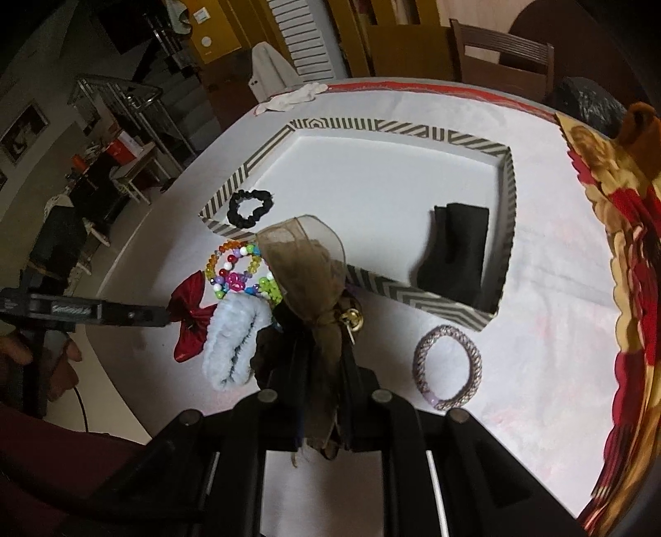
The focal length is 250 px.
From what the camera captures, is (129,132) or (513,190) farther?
(129,132)

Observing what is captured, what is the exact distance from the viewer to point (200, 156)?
1.587 feet

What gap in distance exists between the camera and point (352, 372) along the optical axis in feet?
0.302

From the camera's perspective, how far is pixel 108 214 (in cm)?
237.0

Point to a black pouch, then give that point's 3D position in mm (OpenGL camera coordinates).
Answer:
[454, 252], at (98, 23, -166)

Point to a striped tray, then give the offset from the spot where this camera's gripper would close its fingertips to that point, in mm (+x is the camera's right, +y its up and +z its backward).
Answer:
[372, 124], offset (71, 253, -163)

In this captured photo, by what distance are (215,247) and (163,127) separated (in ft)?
7.981

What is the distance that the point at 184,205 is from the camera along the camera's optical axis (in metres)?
0.385

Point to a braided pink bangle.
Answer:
(448, 368)

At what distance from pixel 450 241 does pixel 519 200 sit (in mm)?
142

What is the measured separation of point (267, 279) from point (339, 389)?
0.156 metres

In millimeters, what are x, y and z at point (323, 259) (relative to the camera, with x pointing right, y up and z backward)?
(2, 11, -121)

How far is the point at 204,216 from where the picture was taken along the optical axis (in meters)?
0.290

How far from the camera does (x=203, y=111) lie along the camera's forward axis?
6.724 ft

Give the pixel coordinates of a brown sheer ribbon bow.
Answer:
[308, 268]

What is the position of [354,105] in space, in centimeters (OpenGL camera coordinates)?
(6.8, 34.6, -40.2)

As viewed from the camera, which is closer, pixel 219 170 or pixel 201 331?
pixel 201 331

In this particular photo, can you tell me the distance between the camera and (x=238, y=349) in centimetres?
19.1

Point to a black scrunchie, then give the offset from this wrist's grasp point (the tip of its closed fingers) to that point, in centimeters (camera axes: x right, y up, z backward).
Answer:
(250, 208), offset (-9.2, 13.3, -18.2)

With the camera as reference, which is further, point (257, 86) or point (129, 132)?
point (129, 132)

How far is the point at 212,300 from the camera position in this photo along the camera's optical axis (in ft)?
0.844

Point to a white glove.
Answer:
(297, 97)

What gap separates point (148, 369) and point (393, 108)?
0.550 meters
